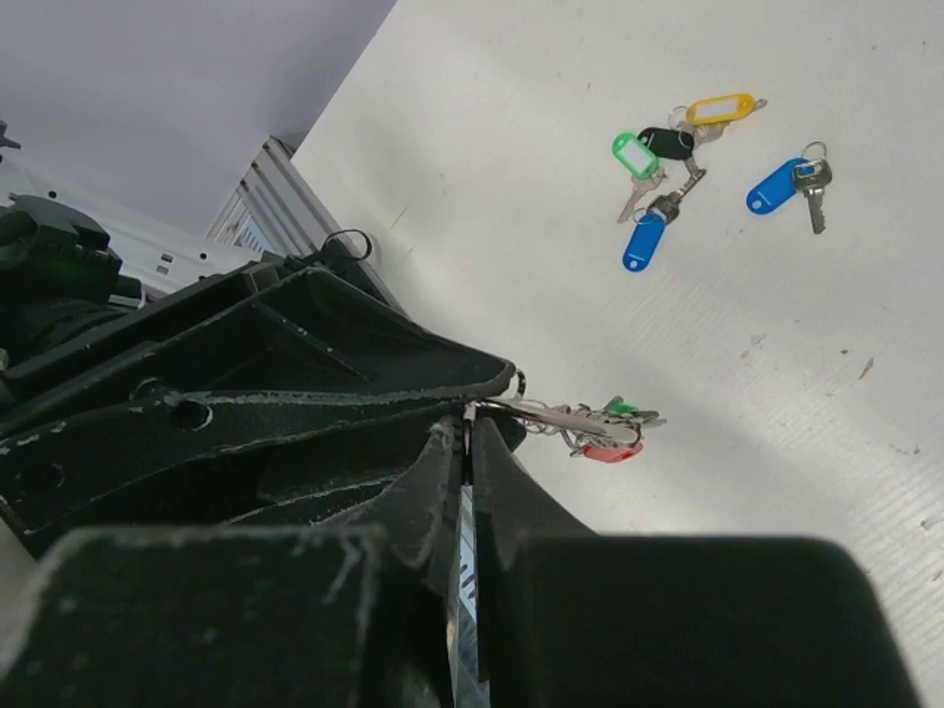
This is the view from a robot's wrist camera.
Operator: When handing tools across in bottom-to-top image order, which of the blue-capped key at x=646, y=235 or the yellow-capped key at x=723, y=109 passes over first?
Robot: the blue-capped key
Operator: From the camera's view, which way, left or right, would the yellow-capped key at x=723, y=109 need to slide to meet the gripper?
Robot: left
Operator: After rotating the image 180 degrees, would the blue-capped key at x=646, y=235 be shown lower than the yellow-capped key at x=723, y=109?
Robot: no
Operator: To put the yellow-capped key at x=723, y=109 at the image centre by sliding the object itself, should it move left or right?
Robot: left
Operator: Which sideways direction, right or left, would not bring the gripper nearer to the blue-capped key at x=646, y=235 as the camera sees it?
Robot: left
